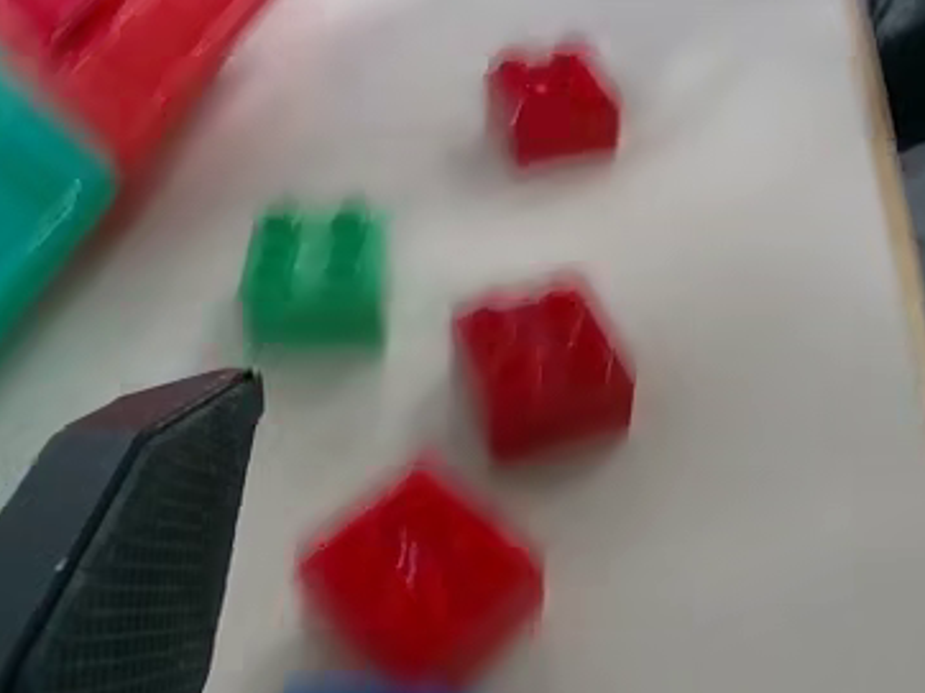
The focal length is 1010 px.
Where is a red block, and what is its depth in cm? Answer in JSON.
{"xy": [422, 584], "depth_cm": 17.3}
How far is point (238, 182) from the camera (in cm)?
28.2
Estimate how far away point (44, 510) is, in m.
0.068
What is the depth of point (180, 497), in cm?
7.9
